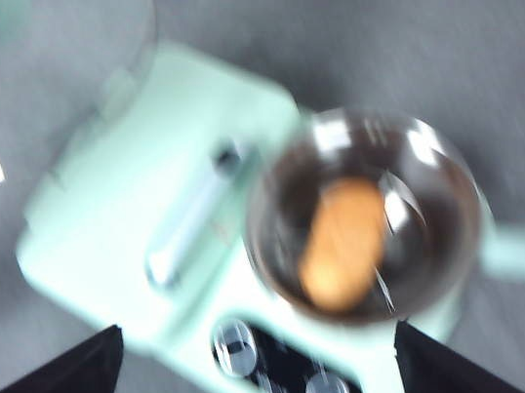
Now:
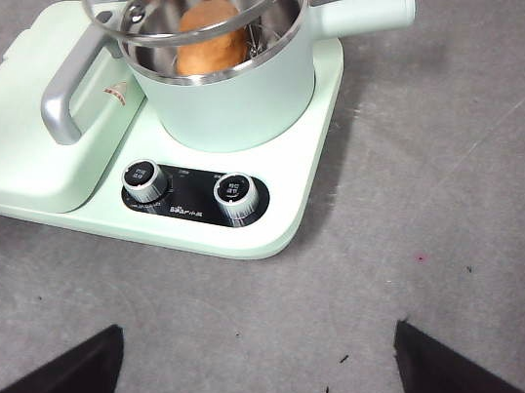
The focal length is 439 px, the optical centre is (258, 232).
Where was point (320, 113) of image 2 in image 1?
[440, 316]
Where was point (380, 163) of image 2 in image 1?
[484, 356]
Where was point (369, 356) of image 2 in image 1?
out of view
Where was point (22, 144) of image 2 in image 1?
[116, 271]
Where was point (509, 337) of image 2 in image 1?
out of view
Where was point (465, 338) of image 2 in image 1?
out of view
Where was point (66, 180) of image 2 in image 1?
[159, 335]
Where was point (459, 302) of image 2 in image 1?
out of view
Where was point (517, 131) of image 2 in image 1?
out of view
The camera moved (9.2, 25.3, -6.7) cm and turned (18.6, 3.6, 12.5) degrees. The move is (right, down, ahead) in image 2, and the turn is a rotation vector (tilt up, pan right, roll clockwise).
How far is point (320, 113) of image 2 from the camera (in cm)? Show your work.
Same point in image 1: (440, 316)
Lens distortion: small
Corrected for the turn = (440, 316) rotated by (-18.6, -3.6, -12.5) degrees = (457, 429)
Parallax in y = 429 - 113 = 316 px
Pixels from centre = 429 - 232 = 197 px
Depth = (focal length * move down - pixels from centre * move ahead) / parallax = (439 * 25.3 - 197 * (-6.7)) / 316 = (11106.7 - (-1319.9)) / 316 = 12426.6 / 316 = 39.3 cm
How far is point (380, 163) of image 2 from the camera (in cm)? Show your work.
Same point in image 1: (484, 356)
Lens distortion: small
Corrected for the turn = (484, 356) rotated by (-18.6, -3.6, -12.5) degrees = (518, 464)
Parallax in y = 464 - 163 = 301 px
Pixels from centre = 464 - 232 = 232 px
Depth = (focal length * move down - pixels from centre * move ahead) / parallax = (439 * 25.3 - 232 * (-6.7)) / 301 = (11106.7 - (-1554.4)) / 301 = 12661.1 / 301 = 42.1 cm
